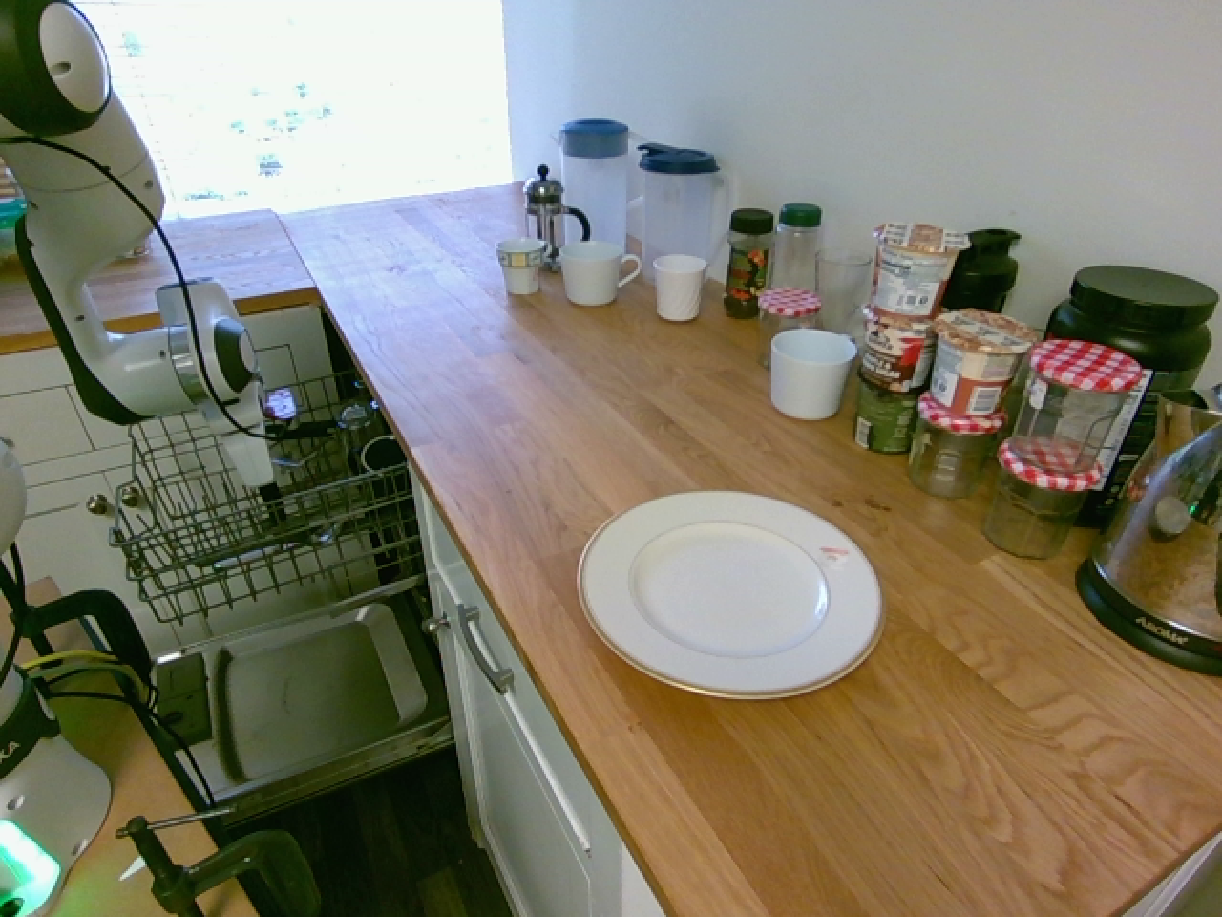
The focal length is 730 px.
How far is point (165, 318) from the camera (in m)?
0.890
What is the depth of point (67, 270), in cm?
69.6
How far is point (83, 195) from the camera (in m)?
0.641
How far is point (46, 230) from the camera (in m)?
0.677
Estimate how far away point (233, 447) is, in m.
0.923
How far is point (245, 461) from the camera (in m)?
0.932
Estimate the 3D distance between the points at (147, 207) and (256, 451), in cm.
34.5
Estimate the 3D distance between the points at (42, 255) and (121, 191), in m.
0.114
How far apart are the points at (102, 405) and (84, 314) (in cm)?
11.5
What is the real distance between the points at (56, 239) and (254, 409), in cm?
29.4
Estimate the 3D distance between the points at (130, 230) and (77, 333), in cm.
14.9
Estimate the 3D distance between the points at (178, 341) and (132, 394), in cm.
7.6
